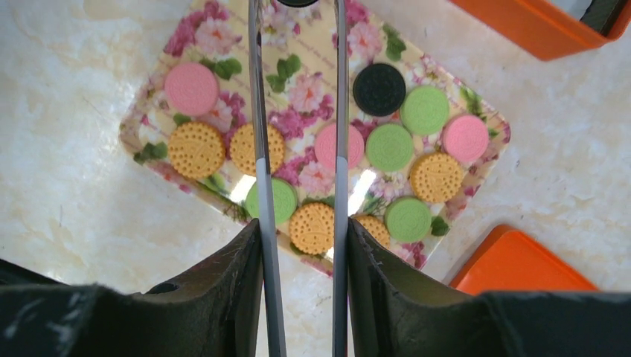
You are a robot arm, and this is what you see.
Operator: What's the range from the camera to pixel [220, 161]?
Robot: Approximately 27.8 centimetres.
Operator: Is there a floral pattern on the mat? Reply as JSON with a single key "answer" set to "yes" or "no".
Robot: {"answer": "yes"}
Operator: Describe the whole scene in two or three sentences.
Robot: A gripper with two long, thin fingers is held over a floral mat on a pale, speckled surface. Round, flat pieces in pink, green, tan and black are spread across the mat. Parts of orange containers can be seen on the right side.
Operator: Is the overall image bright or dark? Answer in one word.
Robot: Bright
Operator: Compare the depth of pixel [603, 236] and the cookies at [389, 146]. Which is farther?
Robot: Pixel [603, 236].
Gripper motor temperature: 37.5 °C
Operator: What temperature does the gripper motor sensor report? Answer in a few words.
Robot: 37.5 °C
